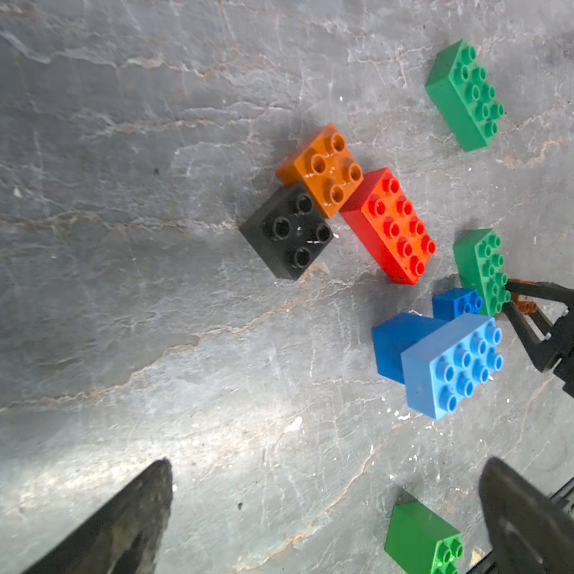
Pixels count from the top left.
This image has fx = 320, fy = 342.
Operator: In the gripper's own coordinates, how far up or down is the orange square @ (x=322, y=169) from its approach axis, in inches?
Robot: Go 2.6 in up.
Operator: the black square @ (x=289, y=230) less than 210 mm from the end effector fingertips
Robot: yes
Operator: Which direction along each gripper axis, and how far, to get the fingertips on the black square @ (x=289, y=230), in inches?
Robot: Go 0.6 in left, 1.8 in up and 3.1 in forward.
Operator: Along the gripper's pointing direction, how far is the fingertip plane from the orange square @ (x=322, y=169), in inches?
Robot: Around 3.9 in to go.
